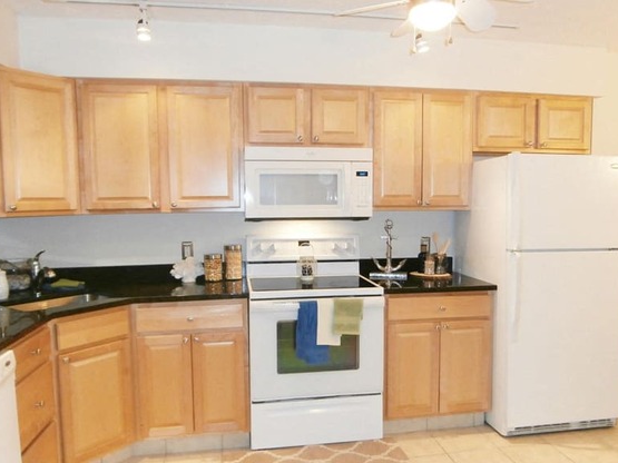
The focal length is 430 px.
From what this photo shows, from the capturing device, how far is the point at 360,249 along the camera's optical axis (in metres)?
3.19

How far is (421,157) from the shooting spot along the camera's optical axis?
288 centimetres

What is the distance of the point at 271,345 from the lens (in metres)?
2.51

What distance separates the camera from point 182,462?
2505 mm

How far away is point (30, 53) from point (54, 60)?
0.44 ft

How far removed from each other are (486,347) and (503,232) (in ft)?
2.50

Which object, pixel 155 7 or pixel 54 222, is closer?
pixel 155 7

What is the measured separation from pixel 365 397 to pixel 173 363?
3.81 ft

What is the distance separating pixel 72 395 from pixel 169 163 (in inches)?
54.4

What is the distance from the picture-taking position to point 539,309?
261 centimetres

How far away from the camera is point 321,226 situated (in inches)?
123

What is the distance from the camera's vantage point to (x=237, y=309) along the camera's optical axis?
8.35 ft

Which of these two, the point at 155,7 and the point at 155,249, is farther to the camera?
the point at 155,249

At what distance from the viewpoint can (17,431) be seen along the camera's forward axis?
5.28ft

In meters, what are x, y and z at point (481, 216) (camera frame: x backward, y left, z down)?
(-2.87, -1.15, -0.10)

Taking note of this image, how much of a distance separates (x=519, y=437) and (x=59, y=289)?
9.69 ft

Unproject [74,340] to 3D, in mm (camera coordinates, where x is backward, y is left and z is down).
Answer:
(-2212, 1189, 550)

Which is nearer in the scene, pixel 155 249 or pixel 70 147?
pixel 70 147

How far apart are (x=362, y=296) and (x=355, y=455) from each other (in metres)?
0.92

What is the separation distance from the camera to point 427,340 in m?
2.71

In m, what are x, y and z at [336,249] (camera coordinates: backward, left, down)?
(-3.07, -0.20, 0.13)
